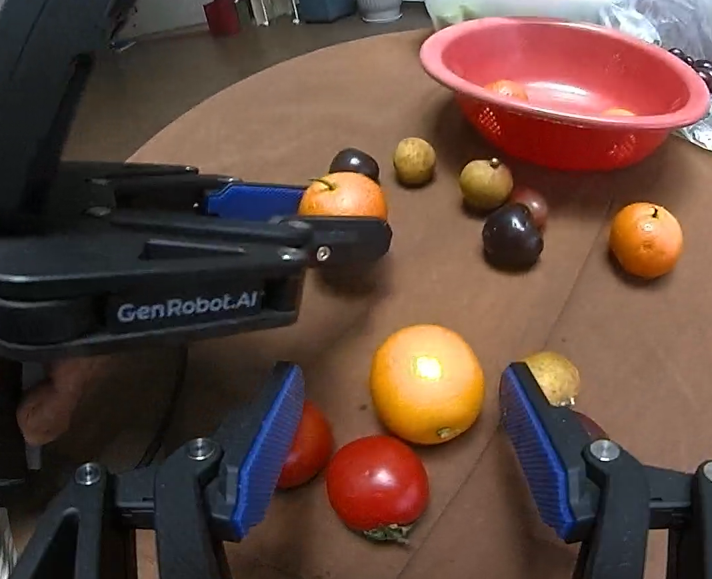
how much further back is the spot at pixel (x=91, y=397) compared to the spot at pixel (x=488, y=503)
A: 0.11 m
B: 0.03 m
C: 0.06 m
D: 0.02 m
C
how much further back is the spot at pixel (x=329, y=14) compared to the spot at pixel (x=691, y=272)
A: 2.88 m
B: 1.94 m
B
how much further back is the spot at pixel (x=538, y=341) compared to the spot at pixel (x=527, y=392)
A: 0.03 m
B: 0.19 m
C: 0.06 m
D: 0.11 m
C
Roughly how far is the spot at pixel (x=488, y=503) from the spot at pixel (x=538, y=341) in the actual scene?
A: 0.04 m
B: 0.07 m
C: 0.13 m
B
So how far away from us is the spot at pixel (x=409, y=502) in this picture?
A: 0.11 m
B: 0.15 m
A
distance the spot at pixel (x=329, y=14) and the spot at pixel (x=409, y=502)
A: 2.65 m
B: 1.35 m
A
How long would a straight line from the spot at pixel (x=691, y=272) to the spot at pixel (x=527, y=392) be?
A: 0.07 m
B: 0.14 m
B
